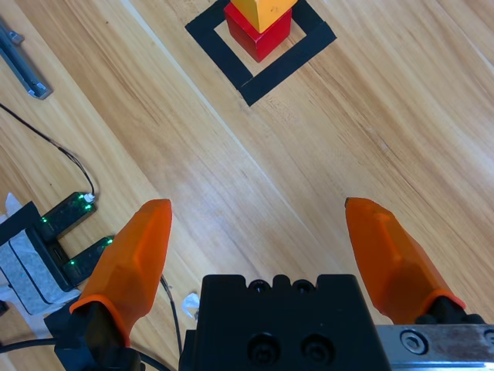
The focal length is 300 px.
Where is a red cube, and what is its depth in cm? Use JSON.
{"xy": [258, 44], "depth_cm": 25.0}
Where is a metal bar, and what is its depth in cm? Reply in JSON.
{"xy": [415, 347], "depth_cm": 7.3}
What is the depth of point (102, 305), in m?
0.084
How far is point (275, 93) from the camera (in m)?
0.281
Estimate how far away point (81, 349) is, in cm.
7.2
